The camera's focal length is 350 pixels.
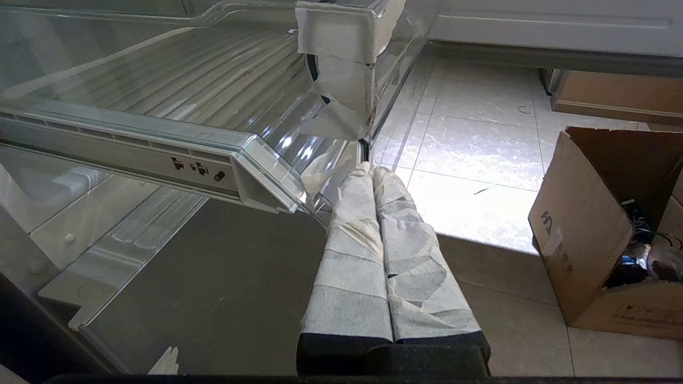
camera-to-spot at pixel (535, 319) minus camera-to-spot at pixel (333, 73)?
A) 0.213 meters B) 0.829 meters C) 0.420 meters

B

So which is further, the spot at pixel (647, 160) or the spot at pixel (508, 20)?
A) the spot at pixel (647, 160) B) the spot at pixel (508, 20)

A

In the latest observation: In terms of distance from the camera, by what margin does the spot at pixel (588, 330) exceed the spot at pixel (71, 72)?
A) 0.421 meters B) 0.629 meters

B

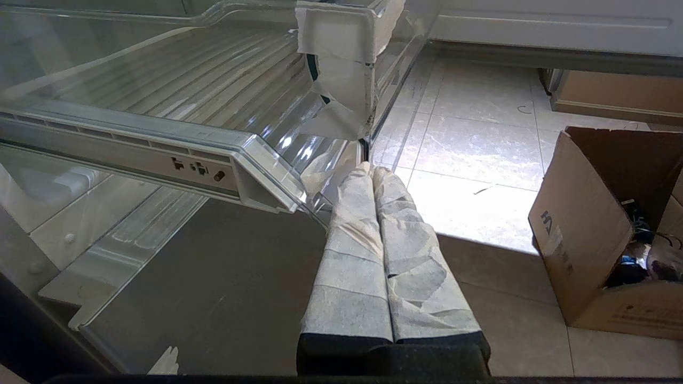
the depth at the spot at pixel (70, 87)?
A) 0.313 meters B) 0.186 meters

A

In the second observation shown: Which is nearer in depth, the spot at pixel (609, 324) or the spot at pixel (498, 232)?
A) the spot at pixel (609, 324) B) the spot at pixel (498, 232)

A

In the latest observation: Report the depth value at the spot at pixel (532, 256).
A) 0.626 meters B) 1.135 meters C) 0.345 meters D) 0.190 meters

B

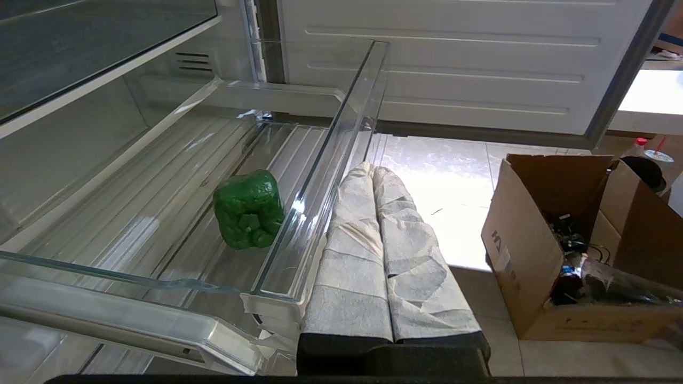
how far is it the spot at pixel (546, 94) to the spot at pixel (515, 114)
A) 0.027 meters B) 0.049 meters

B

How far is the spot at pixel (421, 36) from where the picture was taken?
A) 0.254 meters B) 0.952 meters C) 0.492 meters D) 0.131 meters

C

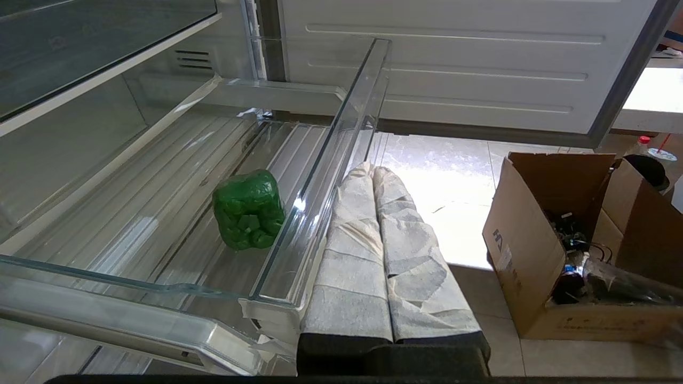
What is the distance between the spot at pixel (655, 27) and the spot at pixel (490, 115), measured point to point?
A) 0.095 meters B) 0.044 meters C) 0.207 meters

C

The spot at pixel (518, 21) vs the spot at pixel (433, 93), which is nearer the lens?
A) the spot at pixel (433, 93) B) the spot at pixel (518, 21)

B

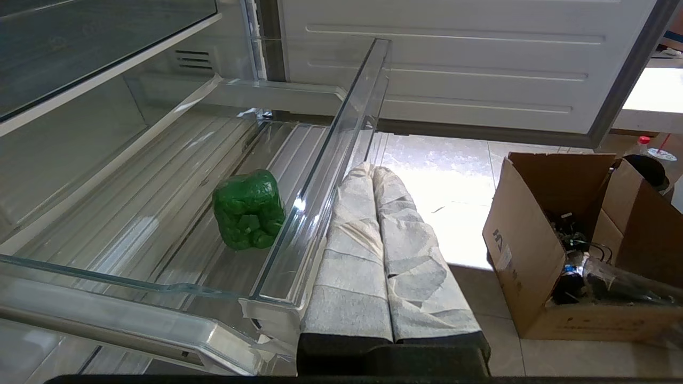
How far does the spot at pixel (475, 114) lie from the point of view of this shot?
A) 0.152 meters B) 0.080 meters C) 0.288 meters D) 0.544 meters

D

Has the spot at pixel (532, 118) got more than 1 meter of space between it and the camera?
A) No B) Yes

A

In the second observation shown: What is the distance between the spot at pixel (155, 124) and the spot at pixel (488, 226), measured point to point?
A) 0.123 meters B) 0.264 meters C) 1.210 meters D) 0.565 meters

C

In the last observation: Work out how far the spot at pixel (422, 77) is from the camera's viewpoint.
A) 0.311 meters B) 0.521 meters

B

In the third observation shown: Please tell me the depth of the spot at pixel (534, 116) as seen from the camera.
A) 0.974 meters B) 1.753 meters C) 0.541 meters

C

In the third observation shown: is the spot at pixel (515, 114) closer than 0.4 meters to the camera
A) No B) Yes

A

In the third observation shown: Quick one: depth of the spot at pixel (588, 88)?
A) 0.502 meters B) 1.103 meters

A

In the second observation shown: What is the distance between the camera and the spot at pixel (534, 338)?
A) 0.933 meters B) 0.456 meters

A

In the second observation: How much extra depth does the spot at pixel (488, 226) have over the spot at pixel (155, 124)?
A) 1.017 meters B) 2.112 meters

A

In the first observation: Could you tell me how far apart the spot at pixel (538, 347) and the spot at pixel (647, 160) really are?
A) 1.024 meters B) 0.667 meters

B

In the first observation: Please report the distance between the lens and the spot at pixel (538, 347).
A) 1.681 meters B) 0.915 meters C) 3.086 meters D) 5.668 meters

B

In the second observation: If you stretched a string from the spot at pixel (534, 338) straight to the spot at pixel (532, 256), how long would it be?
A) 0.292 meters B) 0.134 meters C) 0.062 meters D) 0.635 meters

A

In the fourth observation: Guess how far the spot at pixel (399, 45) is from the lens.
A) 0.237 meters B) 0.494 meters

B

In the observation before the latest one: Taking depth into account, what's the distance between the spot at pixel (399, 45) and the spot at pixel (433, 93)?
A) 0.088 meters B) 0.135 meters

A

